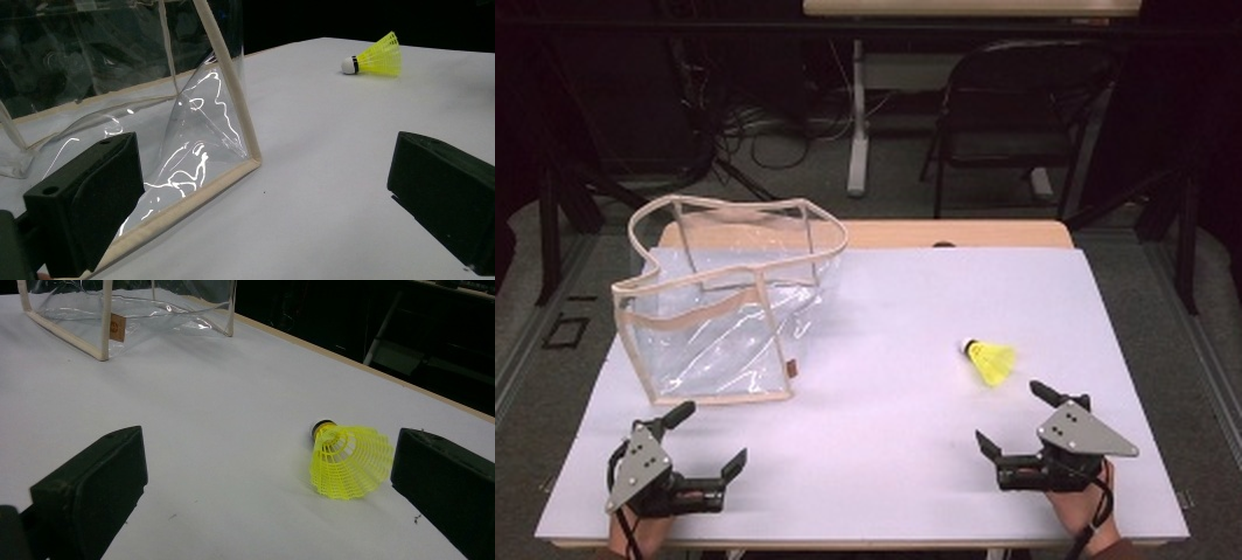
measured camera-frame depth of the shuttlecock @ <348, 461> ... 23 centimetres.
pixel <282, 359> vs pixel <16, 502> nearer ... Pixel <16, 502>.
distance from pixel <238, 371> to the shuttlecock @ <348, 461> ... 19 centimetres.
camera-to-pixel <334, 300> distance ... 173 centimetres.
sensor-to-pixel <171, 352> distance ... 37 centimetres.
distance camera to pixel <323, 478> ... 21 centimetres.
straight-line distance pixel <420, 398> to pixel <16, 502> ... 46 centimetres.
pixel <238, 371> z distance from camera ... 35 centimetres.
